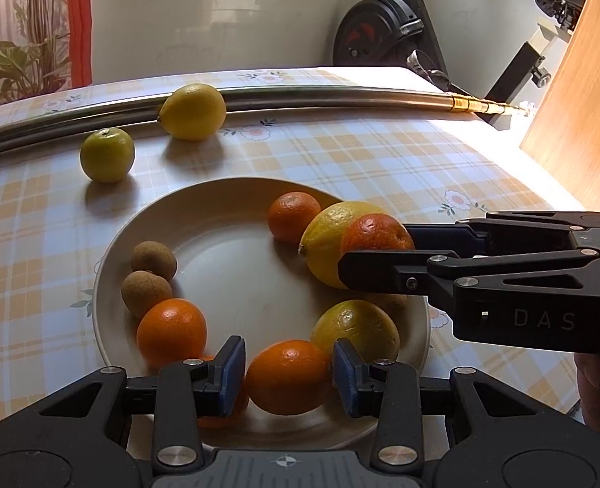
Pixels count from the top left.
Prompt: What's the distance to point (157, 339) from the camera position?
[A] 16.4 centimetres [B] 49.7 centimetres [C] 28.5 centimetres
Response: A

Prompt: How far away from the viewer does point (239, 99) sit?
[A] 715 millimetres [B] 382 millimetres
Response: B

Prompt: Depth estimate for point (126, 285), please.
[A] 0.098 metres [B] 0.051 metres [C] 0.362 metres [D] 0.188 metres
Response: D

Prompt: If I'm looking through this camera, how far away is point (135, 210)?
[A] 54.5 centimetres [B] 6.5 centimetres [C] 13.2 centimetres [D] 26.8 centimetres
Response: D

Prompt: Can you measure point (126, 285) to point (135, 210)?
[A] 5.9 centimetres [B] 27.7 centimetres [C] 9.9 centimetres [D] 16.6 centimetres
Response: C

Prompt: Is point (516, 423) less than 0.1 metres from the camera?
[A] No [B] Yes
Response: B

